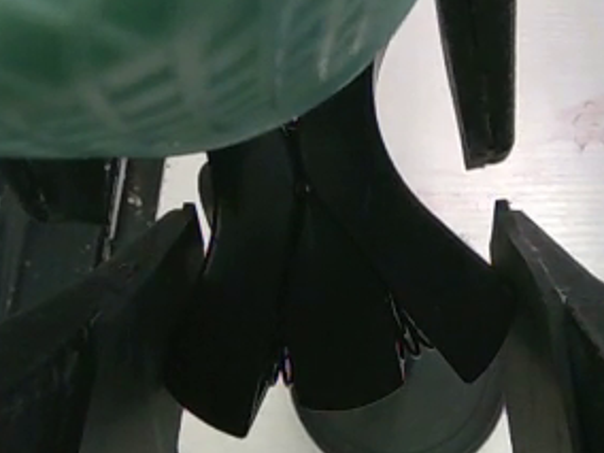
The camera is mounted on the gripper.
Check whether the distance from the camera to point (96, 309) is below 200 mm. Yes or no?
=> yes
Guess how far point (209, 264) is from the lens. [millimetres]
=> 135
Does point (479, 1) appear deeper in the image than point (364, 130)? Yes or no?
=> no
